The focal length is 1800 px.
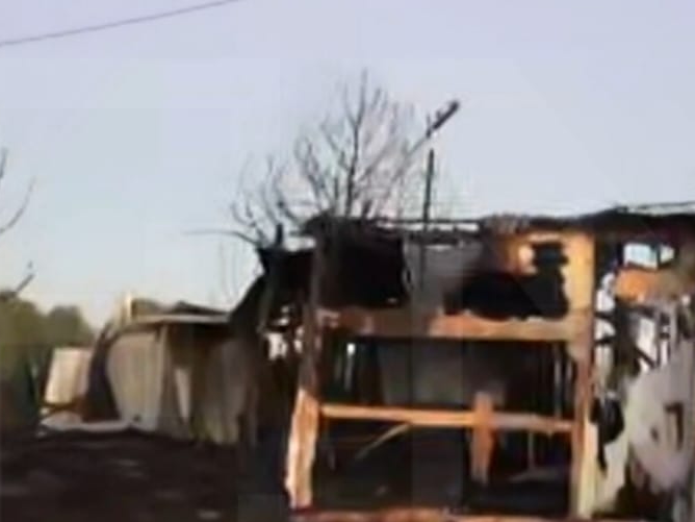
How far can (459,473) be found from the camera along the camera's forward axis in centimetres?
1817

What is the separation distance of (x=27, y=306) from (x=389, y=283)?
1031 centimetres

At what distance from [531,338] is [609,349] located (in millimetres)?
1492

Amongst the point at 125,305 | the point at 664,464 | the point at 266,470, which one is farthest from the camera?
the point at 125,305

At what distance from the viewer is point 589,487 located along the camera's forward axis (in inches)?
623

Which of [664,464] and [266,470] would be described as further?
[266,470]

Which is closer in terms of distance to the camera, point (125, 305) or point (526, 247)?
point (526, 247)

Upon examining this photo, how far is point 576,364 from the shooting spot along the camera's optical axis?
15.9m

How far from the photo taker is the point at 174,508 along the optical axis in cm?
1718

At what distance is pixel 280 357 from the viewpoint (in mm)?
20661

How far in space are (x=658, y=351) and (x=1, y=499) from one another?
6.53m

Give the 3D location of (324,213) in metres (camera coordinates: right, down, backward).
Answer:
(-0.22, -0.46, -17.35)

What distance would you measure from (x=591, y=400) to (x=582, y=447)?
1.39 feet

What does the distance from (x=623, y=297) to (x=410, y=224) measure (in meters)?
2.03

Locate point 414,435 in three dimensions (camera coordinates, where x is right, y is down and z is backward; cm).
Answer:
(70, 181, -1872)

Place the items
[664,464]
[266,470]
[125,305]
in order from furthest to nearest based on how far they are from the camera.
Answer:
[125,305] > [266,470] > [664,464]

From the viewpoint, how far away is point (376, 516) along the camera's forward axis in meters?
15.5

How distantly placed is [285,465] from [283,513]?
1.46 m

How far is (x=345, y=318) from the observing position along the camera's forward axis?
641 inches

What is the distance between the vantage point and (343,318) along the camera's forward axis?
1631cm

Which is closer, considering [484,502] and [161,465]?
[484,502]

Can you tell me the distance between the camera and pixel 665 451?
1573 centimetres

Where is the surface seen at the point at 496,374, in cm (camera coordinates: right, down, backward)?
(153, 116, -1836)
